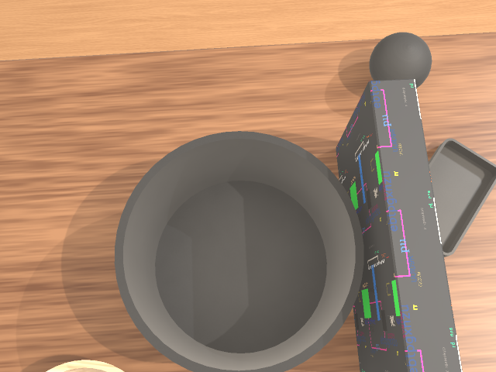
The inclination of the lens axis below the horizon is 74°.
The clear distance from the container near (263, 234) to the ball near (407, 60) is 94 mm.
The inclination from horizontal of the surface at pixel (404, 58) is 23°.
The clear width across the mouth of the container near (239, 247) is 125 mm.
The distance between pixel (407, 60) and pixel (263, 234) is 152 mm.
